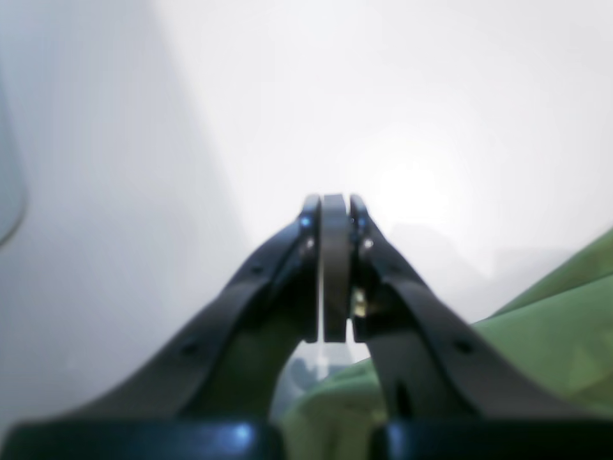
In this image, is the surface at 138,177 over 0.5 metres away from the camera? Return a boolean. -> False
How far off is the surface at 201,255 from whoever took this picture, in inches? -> About 8.0 inches
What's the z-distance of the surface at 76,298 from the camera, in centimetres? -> About 21.7 centimetres
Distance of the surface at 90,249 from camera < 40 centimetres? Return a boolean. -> True
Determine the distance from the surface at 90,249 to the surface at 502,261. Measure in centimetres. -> About 23.4 centimetres
